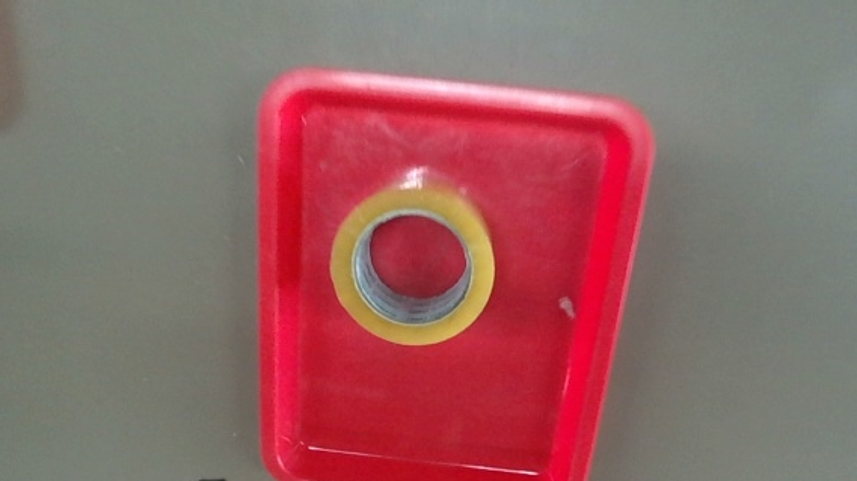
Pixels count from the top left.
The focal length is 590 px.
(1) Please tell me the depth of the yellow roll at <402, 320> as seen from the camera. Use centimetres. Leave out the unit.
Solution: 41.4
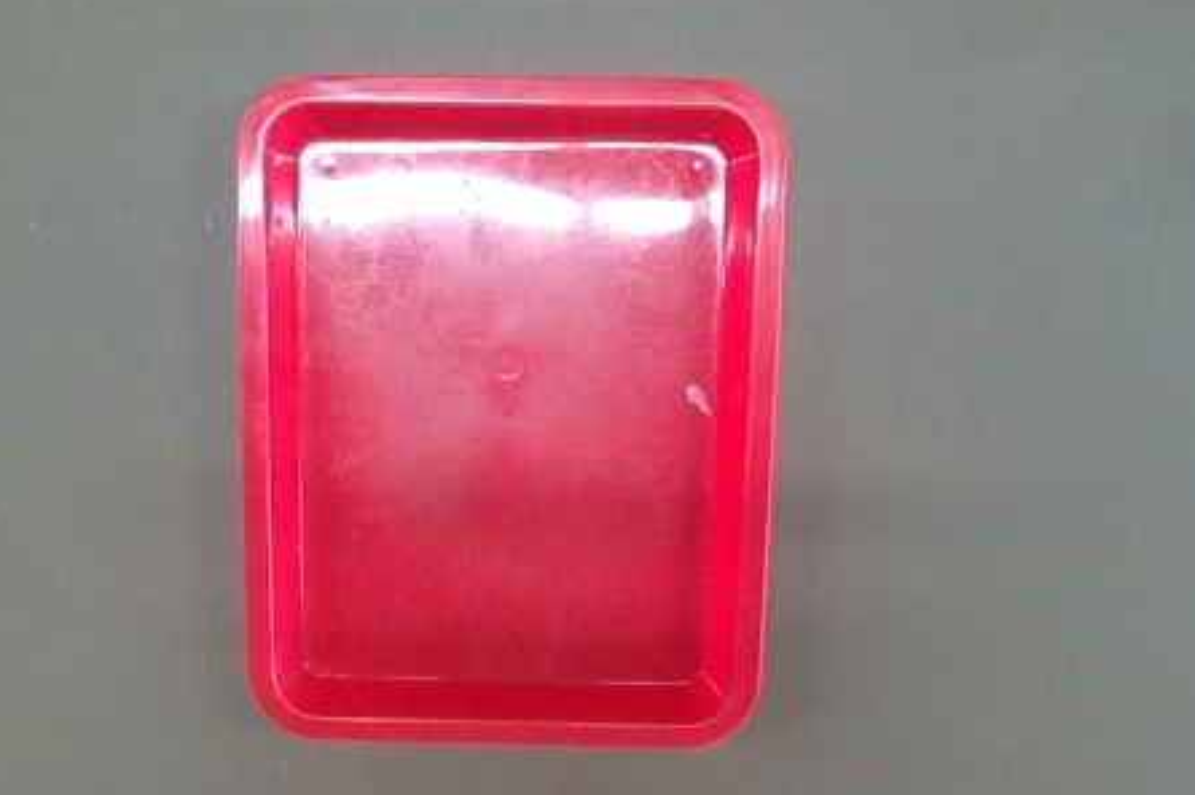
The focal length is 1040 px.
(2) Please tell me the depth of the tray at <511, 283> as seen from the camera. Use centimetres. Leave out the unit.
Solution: 53.4
